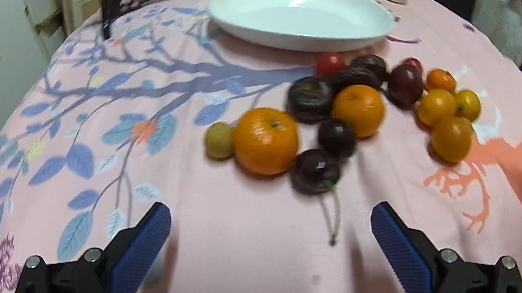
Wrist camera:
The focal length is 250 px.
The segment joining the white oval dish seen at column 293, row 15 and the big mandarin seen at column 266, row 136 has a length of 261 mm.
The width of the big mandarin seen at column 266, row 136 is 40 mm.
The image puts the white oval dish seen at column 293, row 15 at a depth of 337 mm.
